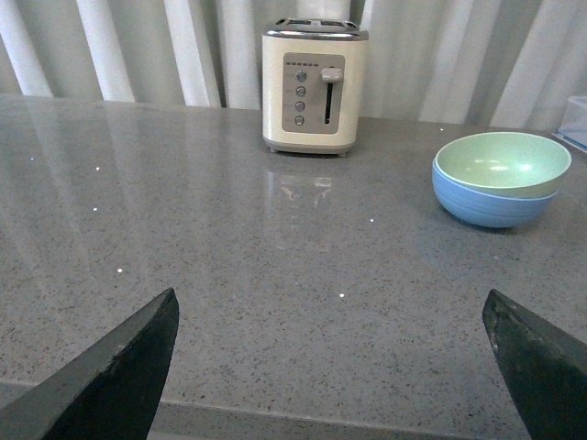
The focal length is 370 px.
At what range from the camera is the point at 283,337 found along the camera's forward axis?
281mm

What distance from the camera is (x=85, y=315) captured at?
29.2cm

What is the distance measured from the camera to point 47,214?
420mm

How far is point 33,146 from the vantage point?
596 millimetres

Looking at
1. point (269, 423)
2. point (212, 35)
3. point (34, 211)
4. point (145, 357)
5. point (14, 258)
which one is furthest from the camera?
point (212, 35)

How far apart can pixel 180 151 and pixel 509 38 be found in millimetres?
659

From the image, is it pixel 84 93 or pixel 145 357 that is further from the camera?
pixel 84 93

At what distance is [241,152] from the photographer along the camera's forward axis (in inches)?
23.62

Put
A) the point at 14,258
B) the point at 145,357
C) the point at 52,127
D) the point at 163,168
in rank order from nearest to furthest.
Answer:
1. the point at 145,357
2. the point at 14,258
3. the point at 163,168
4. the point at 52,127

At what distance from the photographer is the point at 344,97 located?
530mm

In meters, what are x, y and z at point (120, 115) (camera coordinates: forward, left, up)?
(0.749, 0.355, 0.226)

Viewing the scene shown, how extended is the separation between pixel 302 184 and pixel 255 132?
22.9cm

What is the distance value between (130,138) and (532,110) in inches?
31.46

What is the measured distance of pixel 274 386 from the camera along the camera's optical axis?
24.6cm

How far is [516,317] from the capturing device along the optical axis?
0.087 meters

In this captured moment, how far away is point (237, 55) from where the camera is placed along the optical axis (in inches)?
29.06

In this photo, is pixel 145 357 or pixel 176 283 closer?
pixel 145 357

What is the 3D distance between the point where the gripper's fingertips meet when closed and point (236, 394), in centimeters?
17.2

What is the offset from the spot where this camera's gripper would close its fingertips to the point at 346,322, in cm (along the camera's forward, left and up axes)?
(19.5, -3.4, -5.7)

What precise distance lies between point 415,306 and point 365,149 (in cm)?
37.4

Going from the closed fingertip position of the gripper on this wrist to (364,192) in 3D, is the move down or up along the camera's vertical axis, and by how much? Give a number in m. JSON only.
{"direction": "up", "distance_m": 0.065}

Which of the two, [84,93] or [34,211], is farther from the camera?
[84,93]

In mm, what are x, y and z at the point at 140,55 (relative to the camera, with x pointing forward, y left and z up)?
(776, 326, 363)

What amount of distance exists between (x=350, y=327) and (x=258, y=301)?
8.1cm

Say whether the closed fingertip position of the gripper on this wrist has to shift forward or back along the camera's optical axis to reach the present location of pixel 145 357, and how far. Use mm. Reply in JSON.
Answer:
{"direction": "back", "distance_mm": 21}

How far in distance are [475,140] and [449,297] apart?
0.796 feet

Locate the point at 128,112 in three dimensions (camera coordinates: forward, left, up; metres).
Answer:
(0.768, 0.347, 0.239)
